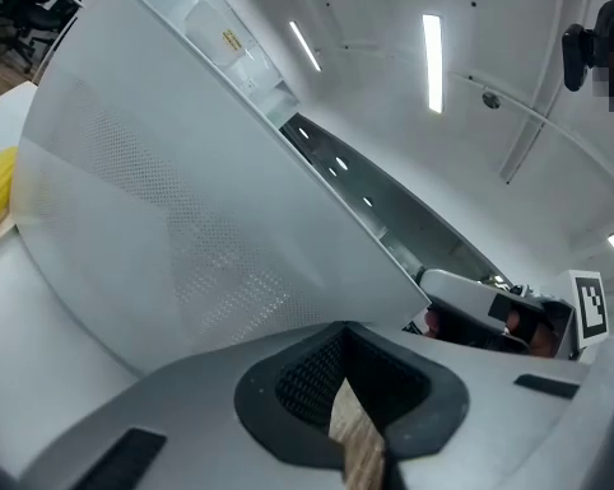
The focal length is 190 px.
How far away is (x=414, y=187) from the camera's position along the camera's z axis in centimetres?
287.8

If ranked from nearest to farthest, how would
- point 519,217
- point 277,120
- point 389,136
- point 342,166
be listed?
point 519,217, point 389,136, point 277,120, point 342,166

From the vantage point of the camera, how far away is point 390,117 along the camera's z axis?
3300mm

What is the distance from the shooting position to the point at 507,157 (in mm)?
1651

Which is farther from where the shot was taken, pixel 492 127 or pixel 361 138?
pixel 361 138

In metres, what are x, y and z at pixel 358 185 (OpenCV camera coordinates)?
(1.563, -1.860, 5.601)

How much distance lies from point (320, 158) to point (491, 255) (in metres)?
5.475

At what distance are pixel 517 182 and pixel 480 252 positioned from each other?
4.416ft

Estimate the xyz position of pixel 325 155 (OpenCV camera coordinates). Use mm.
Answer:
(533, -2886, 5819)

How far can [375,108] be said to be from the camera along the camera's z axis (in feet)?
11.575

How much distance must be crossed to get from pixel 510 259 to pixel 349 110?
4.582 meters

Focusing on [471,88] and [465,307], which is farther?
[471,88]

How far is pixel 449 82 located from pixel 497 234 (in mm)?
2517

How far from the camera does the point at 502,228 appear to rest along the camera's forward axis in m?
2.027

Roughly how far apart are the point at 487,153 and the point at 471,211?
3.518ft

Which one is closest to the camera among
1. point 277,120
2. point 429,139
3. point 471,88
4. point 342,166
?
point 471,88

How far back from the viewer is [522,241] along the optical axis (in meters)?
1.821

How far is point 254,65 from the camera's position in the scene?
3587 millimetres

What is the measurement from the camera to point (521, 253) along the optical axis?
1.824m

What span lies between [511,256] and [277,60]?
6488 mm

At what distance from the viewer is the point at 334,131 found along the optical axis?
402.5 centimetres

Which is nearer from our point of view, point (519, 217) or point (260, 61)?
point (519, 217)

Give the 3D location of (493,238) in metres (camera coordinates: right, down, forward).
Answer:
(2.807, -0.044, 2.095)
